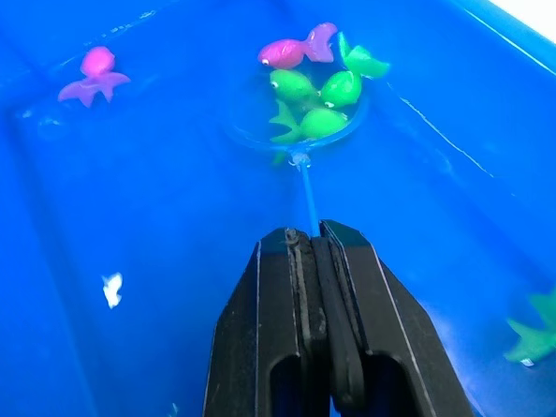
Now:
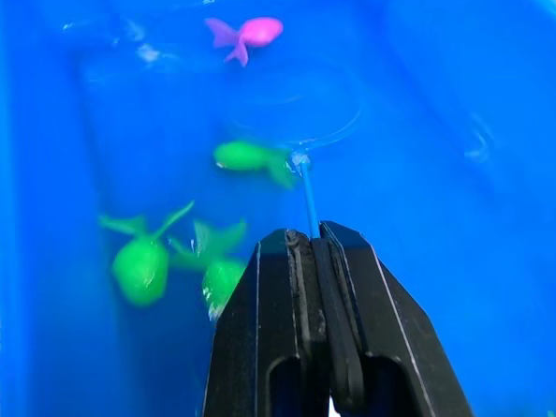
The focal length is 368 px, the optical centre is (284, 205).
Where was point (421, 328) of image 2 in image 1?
on the gripper
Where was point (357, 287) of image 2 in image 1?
on the gripper
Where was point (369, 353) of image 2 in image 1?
on the gripper
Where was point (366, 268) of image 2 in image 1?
on the gripper
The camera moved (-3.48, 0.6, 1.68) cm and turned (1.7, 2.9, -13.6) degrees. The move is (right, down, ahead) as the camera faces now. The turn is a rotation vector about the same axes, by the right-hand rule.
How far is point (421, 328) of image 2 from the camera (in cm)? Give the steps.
In image 1: it moves with the camera, so can't triangulate
Depth ≈ 6.0 cm
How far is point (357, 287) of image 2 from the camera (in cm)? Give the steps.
In image 1: it moves with the camera, so can't triangulate
Depth ≈ 6.5 cm
